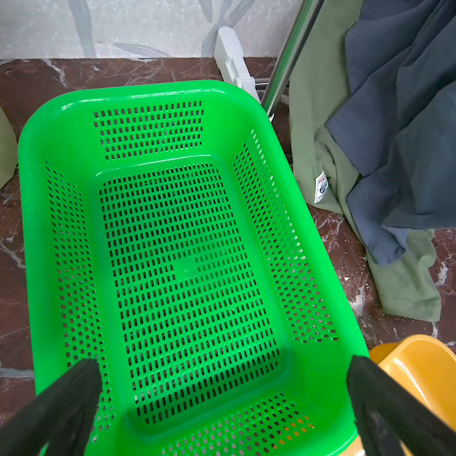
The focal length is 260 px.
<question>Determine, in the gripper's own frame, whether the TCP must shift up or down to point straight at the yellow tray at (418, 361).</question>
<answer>down</answer>
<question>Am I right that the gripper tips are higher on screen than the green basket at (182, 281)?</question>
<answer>no</answer>
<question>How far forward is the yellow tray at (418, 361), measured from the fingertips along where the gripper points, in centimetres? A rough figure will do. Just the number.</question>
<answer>15</answer>
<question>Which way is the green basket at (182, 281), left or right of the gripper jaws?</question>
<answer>left</answer>
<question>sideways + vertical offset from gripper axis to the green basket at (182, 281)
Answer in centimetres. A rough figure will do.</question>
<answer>5 to the left, 11 down</answer>
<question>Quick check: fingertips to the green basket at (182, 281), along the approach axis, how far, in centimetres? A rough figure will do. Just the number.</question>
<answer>19</answer>
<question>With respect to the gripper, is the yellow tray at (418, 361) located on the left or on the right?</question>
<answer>right</answer>
